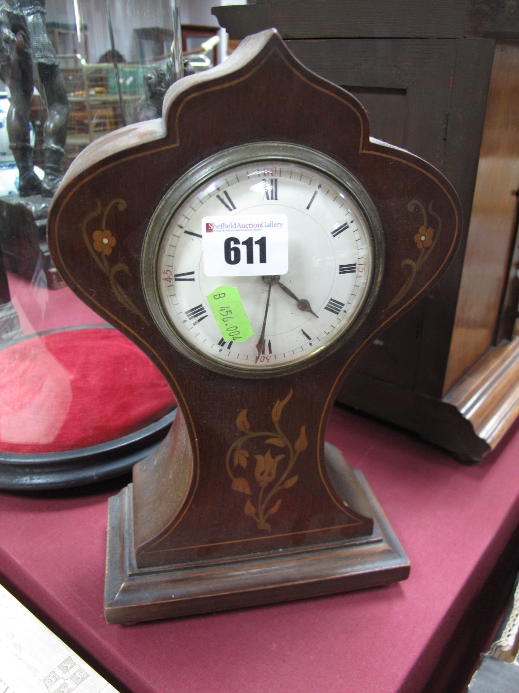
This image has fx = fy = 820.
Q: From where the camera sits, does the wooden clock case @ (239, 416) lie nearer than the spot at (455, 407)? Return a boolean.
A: True
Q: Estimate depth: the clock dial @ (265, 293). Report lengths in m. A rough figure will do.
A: Approx. 0.36 meters
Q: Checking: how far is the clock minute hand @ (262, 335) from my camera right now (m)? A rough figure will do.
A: Approx. 0.36 meters
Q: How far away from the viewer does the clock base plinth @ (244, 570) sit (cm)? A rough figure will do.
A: Approx. 41 centimeters
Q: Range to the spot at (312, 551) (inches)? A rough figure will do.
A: Approx. 17 inches
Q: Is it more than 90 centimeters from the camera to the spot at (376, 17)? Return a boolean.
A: False
